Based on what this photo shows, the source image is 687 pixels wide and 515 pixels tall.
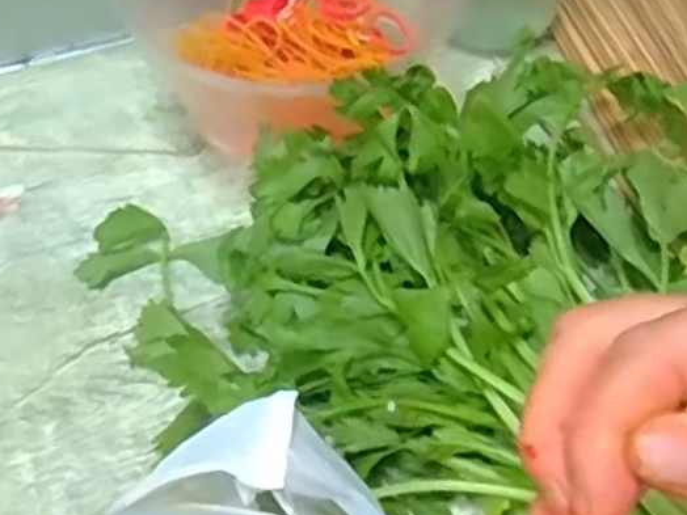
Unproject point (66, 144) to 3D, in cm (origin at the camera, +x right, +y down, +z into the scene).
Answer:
(-15.1, -6.1, 51.4)

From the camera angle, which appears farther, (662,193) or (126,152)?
(126,152)

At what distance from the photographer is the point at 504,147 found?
1.368ft

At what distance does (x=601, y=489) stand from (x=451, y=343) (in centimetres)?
16.7

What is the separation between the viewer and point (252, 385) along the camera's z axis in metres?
0.380

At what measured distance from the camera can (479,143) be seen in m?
0.410

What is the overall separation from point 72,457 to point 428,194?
19.4cm

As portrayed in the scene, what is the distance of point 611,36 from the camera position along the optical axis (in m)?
0.552

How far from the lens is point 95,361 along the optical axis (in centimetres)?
43.4

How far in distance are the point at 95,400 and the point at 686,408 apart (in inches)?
10.94

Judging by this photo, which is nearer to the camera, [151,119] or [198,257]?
[198,257]

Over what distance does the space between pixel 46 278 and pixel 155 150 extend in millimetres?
95

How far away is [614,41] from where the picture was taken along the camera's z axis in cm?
55.0

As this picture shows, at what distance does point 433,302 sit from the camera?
0.382 m

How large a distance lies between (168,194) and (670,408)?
327 millimetres

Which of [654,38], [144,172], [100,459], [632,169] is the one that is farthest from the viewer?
[654,38]

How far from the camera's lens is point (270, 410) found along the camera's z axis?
33.8 cm

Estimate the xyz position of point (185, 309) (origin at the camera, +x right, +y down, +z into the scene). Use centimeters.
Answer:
(-7.5, 2.5, 45.3)

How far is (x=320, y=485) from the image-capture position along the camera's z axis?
327mm

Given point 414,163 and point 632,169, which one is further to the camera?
point 632,169

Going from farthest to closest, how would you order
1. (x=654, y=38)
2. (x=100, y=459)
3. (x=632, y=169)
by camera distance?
(x=654, y=38) > (x=632, y=169) > (x=100, y=459)

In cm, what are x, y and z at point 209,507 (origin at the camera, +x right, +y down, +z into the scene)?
(-4.5, 8.4, 32.6)
